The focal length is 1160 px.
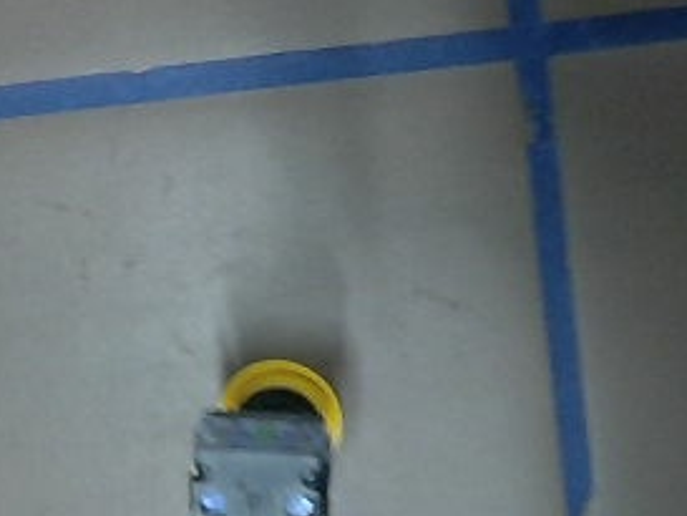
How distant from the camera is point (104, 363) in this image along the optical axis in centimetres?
34.3

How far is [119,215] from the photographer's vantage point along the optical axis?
1.105 ft

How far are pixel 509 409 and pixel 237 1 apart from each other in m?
0.140

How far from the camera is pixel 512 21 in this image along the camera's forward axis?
32.4 cm

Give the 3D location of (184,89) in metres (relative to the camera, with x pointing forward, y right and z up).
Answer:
(0.331, -0.044, 0.047)

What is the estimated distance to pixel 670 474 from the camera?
341mm

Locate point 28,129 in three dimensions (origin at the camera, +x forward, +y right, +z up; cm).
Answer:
(33.4, -8.8, 3.6)

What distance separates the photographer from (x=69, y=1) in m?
0.329

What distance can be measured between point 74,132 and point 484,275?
123mm

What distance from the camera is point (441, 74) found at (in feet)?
1.073

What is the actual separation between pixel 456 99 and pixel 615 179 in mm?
51

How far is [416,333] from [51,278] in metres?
0.107

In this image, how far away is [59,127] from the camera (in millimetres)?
334

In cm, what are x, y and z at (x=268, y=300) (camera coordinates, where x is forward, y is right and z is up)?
(33.8, -2.2, -1.2)

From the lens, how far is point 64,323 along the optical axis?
34.2cm

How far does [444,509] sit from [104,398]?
4.18 inches

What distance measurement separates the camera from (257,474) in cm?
32.4
